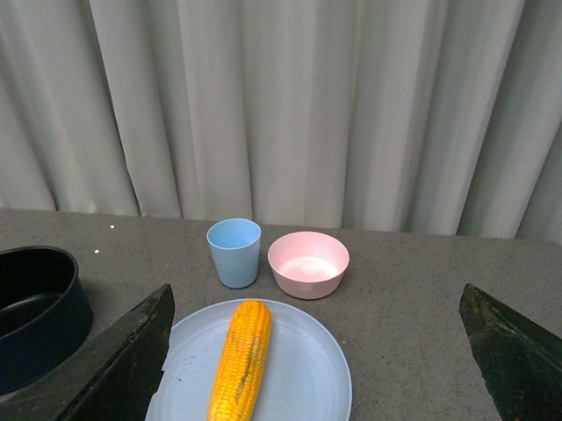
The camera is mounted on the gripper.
Operator: What's the sideways correction so the jaws line up with the corn?
A. 4.8 cm to the right
B. 4.8 cm to the left
Robot: B
Operator: Wrist camera view: which way, up or down, to aim the gripper at the corn?
A. down
B. up
Robot: A
Operator: Moving forward 6.5 cm along where it's aimed, does the hand stay short of the corn?
A. Yes
B. No
Robot: A
